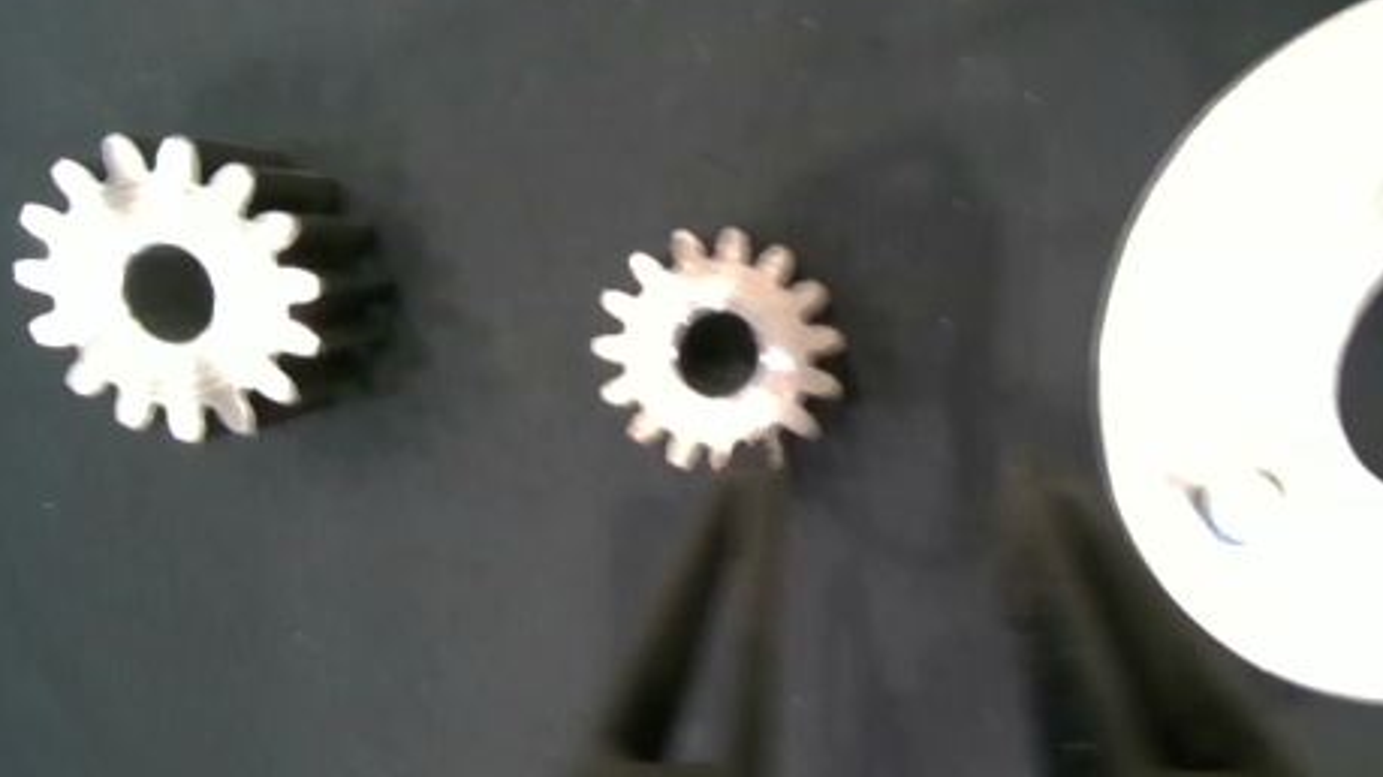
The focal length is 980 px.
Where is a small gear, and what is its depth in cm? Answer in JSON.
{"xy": [718, 347], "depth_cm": 19.0}
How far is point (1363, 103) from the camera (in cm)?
17.9
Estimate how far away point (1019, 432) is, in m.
0.198
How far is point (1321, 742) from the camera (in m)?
0.215
